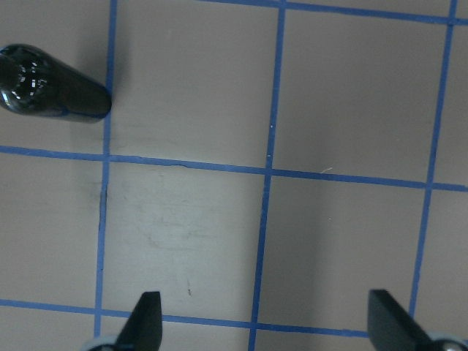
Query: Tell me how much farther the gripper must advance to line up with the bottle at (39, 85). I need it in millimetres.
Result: 191 mm.
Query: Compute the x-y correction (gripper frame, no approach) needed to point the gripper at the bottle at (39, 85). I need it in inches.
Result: 8 in to the left, 5 in up.
